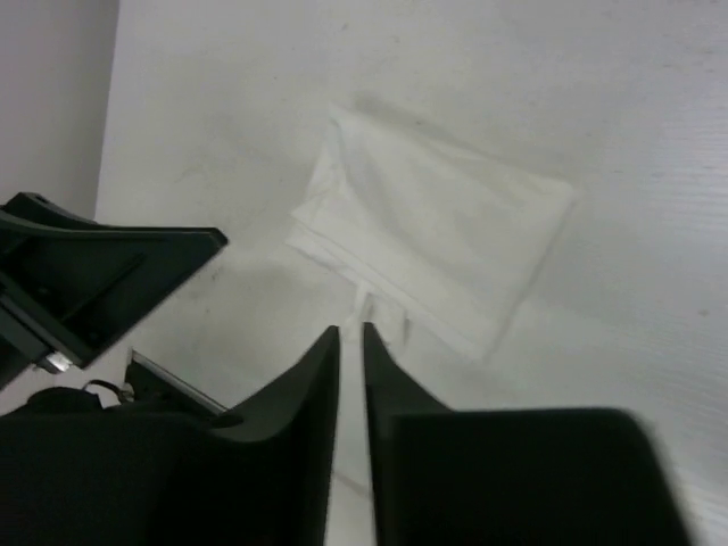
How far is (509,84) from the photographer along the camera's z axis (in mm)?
265

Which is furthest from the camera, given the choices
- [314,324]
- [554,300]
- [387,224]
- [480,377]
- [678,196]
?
[314,324]

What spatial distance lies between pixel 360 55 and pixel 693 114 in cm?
21.9

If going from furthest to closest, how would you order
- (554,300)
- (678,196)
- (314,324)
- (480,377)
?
(314,324)
(480,377)
(554,300)
(678,196)

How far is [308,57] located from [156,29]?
0.262m

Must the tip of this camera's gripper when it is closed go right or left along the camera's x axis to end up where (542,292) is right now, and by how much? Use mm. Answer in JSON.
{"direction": "right", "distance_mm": 104}

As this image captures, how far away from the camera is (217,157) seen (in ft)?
1.411

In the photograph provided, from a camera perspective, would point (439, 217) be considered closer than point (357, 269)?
Yes

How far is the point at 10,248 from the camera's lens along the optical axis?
0.204 m

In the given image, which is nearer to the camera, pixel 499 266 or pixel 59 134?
pixel 499 266

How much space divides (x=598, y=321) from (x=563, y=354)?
0.026 m

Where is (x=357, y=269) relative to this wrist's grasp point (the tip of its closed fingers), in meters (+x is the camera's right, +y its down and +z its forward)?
(-0.001, -0.025, 0.180)

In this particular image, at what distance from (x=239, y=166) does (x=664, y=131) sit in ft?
1.074

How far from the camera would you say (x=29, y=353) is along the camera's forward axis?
205 mm

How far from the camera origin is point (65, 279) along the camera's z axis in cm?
21.3

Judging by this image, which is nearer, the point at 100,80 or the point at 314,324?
the point at 314,324

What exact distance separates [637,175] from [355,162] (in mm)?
184

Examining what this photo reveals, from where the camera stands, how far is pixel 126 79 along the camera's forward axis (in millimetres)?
544

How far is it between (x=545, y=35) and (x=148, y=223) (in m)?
0.435

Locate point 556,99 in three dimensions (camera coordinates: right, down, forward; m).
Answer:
(0.107, -0.100, 0.249)

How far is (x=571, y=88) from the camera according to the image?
24.5 centimetres

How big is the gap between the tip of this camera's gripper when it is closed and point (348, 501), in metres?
0.093

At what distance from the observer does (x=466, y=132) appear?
0.281 m

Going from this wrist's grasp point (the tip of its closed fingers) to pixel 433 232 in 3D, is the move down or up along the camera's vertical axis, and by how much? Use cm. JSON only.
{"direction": "up", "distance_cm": 4.8}

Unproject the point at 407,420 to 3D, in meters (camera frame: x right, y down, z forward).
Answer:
(0.003, 0.011, 0.034)

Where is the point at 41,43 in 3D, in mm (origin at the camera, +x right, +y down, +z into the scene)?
(-413, -297, 563)

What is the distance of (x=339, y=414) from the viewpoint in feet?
0.305
